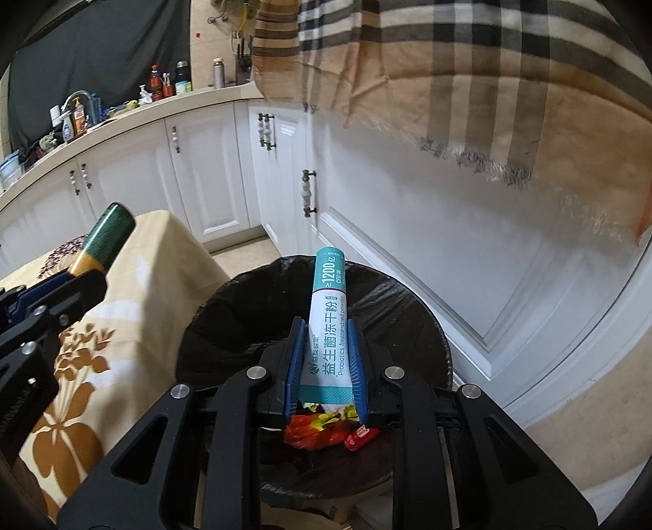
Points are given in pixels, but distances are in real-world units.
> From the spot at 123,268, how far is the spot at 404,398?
Close to 0.269m.
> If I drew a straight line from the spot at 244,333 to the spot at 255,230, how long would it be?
I'd say 1.022m.
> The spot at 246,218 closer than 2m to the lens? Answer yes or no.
yes
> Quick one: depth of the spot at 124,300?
I'd say 0.163m.
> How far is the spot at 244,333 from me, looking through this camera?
Estimated at 0.307m.
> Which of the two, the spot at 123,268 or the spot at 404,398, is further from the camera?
It's the spot at 123,268.
